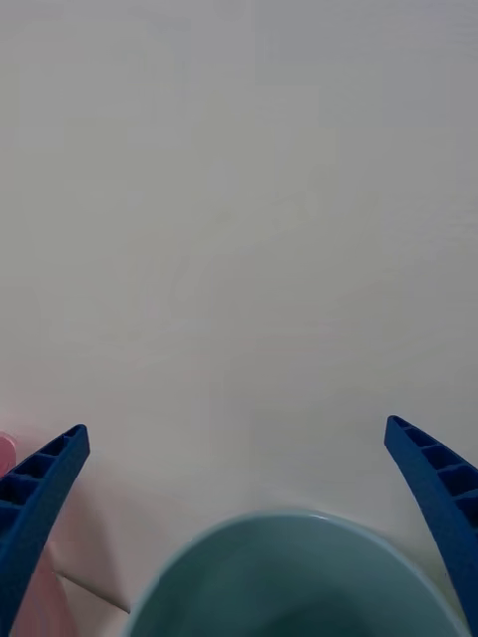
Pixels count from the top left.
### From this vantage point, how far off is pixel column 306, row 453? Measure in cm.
about 24.1 cm

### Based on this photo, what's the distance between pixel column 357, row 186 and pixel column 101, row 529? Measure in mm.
about 392 mm

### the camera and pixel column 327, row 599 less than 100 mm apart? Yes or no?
no

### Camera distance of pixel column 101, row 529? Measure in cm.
about 38.8 cm

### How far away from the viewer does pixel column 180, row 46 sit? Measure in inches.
about 7.4 in

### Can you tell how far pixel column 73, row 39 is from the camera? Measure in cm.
about 21.1 cm

